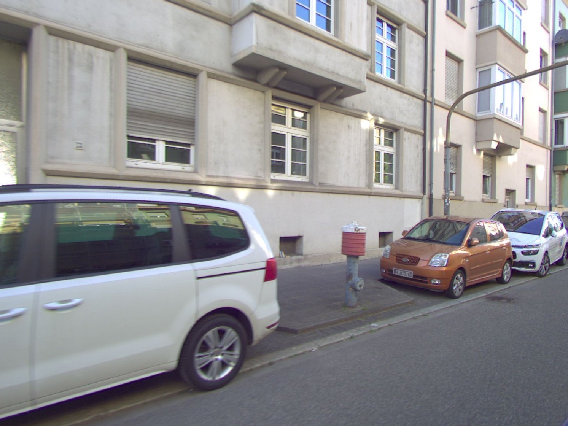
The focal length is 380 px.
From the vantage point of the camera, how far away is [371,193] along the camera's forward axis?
36.6 feet

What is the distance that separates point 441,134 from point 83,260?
13.5 metres

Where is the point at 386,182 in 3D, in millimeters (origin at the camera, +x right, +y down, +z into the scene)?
(3238, -931, 11842)

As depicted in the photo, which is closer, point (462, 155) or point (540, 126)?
point (462, 155)

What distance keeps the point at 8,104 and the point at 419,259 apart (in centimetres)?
747

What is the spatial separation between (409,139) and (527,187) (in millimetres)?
11330

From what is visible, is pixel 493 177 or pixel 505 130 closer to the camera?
pixel 505 130

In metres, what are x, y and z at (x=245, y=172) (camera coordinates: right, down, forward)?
(-0.84, -0.87, 8.30)

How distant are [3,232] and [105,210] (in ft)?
2.09

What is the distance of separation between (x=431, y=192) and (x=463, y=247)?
20.9 feet

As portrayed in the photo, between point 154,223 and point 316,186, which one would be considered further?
point 316,186

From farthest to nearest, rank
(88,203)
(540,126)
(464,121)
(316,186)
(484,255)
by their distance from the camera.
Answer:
(540,126)
(464,121)
(316,186)
(484,255)
(88,203)

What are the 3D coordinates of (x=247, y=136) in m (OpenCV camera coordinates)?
(-0.79, -1.62, 8.30)

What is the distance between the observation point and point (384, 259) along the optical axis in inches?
305

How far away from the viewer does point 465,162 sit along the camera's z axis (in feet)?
49.2

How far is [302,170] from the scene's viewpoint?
32.9ft

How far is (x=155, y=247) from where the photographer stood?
308 centimetres

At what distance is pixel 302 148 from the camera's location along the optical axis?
9.91 metres

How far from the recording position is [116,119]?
6.53m

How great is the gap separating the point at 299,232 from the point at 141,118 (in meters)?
4.39

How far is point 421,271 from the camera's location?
7.07m

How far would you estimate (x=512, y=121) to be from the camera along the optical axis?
16196 mm

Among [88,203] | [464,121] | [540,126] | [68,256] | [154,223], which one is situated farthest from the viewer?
[540,126]
